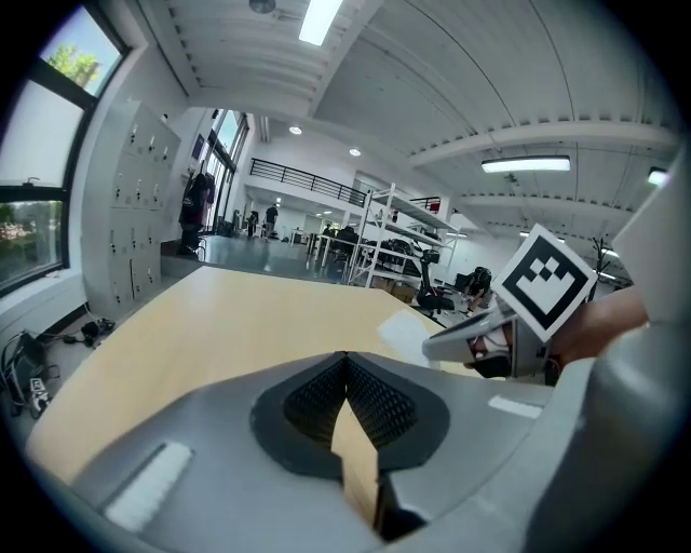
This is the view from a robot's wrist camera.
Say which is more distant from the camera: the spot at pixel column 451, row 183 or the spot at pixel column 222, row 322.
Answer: spot at pixel column 451, row 183
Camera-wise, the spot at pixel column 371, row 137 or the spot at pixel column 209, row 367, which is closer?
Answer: spot at pixel column 209, row 367
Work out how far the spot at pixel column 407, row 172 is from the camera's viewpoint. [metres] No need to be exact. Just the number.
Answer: 2.7
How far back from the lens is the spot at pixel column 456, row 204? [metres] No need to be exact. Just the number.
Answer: 3.4
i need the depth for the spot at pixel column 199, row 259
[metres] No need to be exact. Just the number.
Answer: 2.0
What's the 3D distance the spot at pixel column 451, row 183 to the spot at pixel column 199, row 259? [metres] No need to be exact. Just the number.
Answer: 4.9
